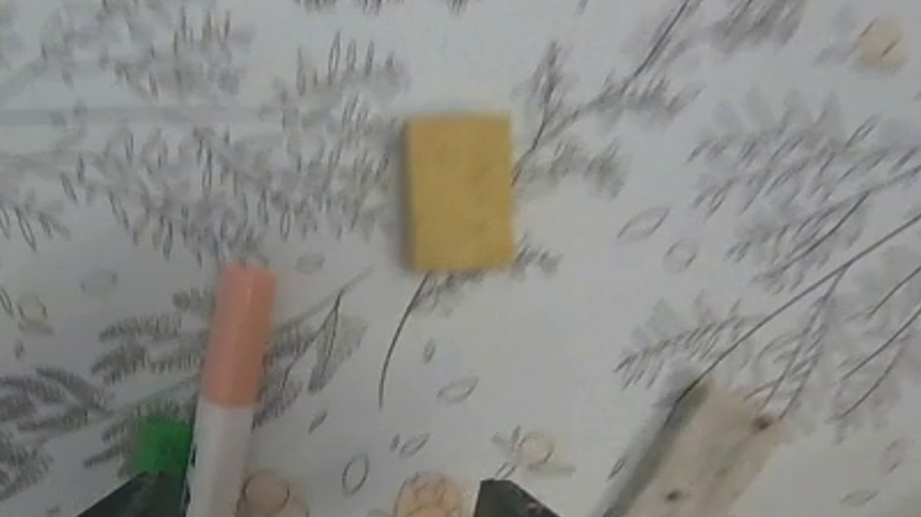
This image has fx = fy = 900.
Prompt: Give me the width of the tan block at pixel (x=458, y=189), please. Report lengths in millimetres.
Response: 23 mm

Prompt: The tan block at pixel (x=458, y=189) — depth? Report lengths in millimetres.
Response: 188 mm

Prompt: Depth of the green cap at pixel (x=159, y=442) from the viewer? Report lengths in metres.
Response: 0.206 m

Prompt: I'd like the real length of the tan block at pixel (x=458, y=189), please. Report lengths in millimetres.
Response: 33 mm

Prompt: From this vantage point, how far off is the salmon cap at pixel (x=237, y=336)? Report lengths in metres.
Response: 0.194 m

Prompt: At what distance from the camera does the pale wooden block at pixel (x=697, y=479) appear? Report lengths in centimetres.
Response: 20.1 cm

